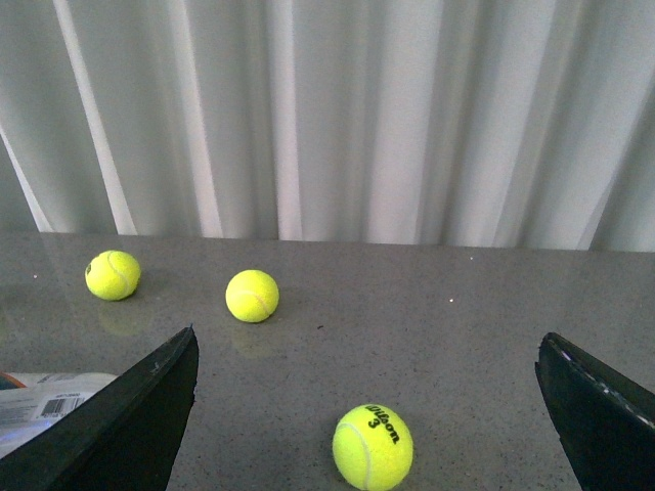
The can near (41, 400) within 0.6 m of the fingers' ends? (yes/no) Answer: Yes.
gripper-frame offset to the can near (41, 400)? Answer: 0.237 m left, 0.195 m down, 0.142 m forward.
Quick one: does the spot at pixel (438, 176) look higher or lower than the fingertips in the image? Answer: Higher.
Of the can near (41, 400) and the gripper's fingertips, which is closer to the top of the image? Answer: The gripper's fingertips.
